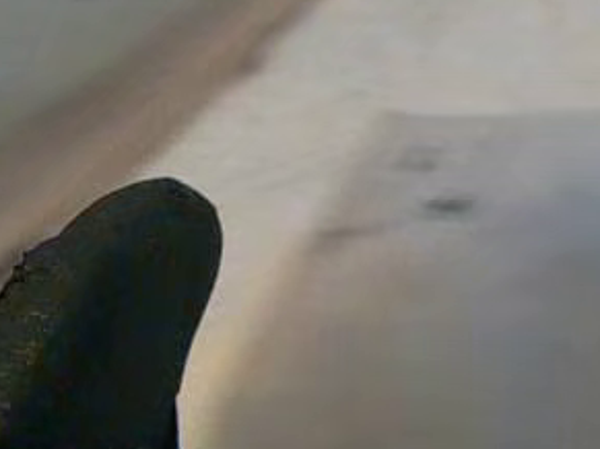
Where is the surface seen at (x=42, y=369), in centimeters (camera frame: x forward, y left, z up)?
(6.7, 1.9, -1.1)

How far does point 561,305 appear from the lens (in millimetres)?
225

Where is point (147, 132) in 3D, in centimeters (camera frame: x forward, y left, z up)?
(72.3, 12.6, 7.7)

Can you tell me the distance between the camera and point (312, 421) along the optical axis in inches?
10.15

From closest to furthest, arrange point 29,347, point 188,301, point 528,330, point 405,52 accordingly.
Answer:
point 29,347 → point 188,301 → point 528,330 → point 405,52

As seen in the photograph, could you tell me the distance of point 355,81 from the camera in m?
0.712

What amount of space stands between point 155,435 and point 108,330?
0.016 meters

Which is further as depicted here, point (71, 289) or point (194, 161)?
point (194, 161)

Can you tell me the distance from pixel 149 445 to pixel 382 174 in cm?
25.4

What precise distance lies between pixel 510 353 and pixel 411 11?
2.053ft

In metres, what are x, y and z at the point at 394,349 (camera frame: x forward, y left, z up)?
(0.250, -0.028, -0.037)

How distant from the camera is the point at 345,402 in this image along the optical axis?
25.1 cm

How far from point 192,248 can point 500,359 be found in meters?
0.148

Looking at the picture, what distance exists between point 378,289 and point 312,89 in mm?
472

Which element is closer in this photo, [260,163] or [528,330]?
[528,330]

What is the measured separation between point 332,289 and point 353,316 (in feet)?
0.063

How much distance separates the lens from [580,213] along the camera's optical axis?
24.4 cm

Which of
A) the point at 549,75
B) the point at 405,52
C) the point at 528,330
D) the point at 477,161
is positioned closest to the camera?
the point at 528,330

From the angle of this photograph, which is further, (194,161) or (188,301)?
(194,161)

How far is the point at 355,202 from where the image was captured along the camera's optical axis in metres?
0.324

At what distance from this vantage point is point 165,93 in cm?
75.0

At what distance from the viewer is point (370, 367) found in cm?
25.2

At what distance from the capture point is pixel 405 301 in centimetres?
26.0
